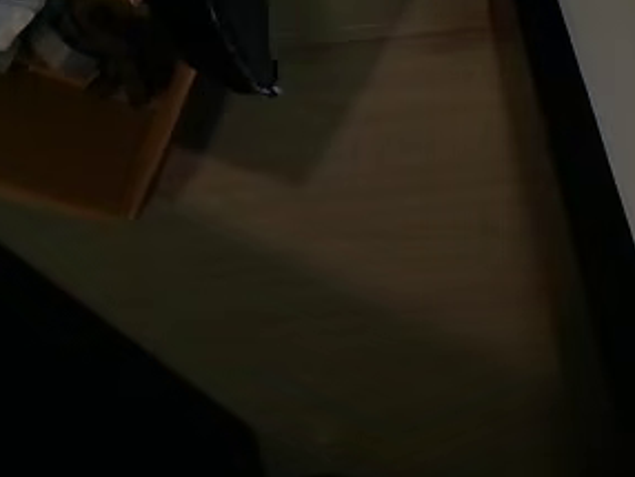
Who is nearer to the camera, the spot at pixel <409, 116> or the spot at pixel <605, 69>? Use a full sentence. Of the spot at pixel <409, 116> and the spot at pixel <605, 69>, the camera is closer to the spot at pixel <605, 69>.
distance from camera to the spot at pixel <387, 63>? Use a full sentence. The distance between the lens and the spot at pixel <387, 63> is 0.877 meters.
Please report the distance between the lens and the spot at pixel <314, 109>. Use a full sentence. In this image, the depth of the spot at pixel <314, 109> is roughly 0.919 meters.
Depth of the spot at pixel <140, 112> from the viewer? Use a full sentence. The spot at pixel <140, 112> lies at roughly 0.864 meters from the camera.
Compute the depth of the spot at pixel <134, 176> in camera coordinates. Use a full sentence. The range from the camera to the spot at pixel <134, 176> is 0.829 meters.
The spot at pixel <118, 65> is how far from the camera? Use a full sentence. The spot at pixel <118, 65> appears at a camera distance of 0.819 meters.
